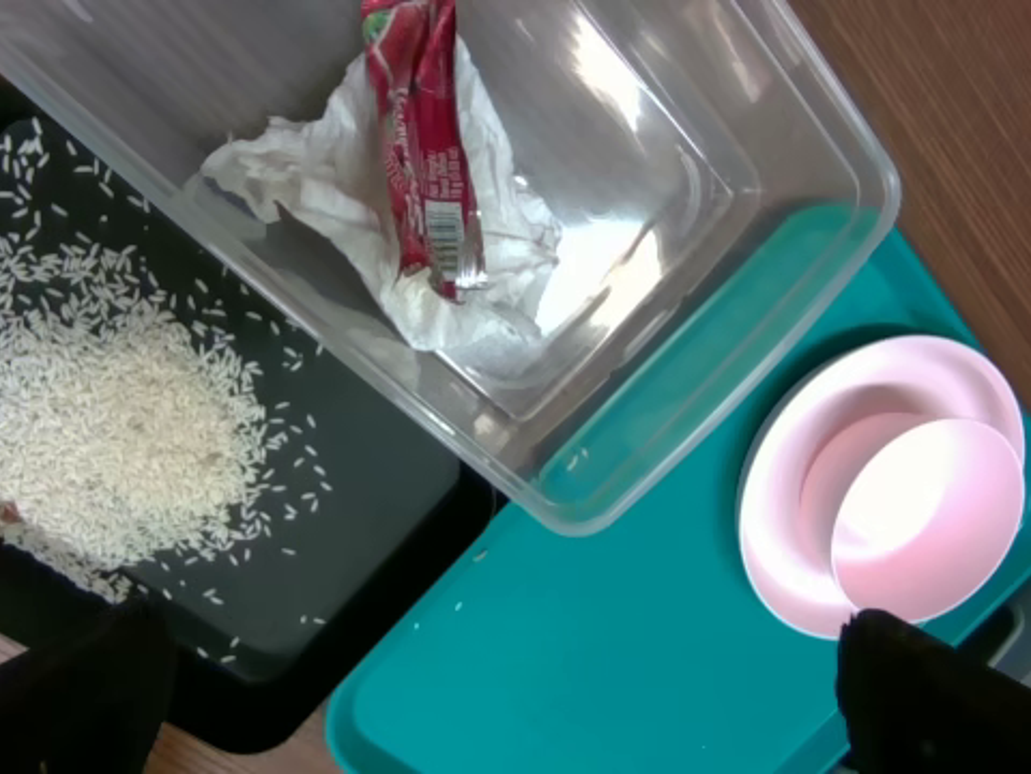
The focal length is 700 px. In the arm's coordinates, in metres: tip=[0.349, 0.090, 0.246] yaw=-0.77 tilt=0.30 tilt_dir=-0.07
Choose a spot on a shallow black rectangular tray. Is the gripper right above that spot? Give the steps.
Shallow black rectangular tray: pixel (245, 706)
Where the gripper would land: (389, 336)
Error right in the picture ≈ -0.079 m
Error up in the picture ≈ -0.194 m
Picture right, in the arm's axes = (cos(yaw), sin(yaw)) = (cos(-0.77), sin(-0.77)) = (0.718, -0.696)
Picture up, in the arm's axes = (-sin(yaw), cos(yaw)) = (0.696, 0.718)
Move = error right · picture right + error up · picture up = -0.079 · (0.718, -0.696) + (-0.194) · (0.696, 0.718) = (-0.192, -0.084) m
New position = tip + move = (0.349, 0.090) + (-0.192, -0.084) = (0.157, 0.006) m
Distance to move = √((-0.192)² + (-0.084)²) = 0.210 m
Lined up (within 0.02 m)? 0.210 ≥ 0.02, so no
